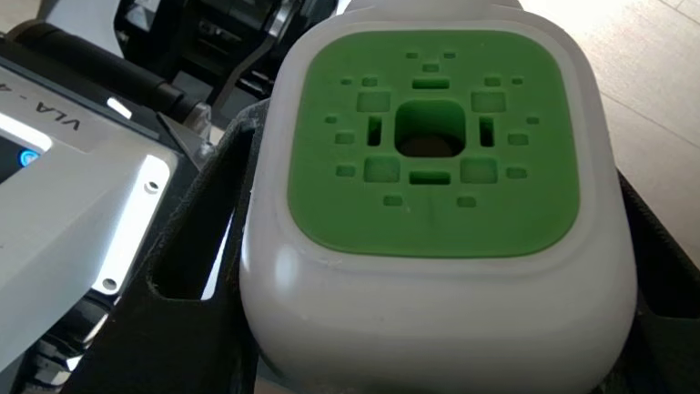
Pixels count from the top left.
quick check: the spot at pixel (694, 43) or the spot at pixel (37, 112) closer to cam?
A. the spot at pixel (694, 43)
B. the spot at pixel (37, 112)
B. the spot at pixel (37, 112)
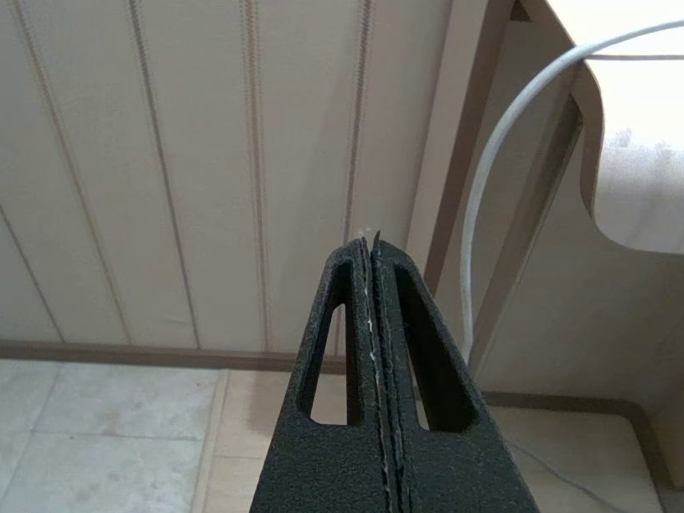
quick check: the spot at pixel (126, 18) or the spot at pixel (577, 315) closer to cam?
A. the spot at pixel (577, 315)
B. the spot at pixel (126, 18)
B. the spot at pixel (126, 18)
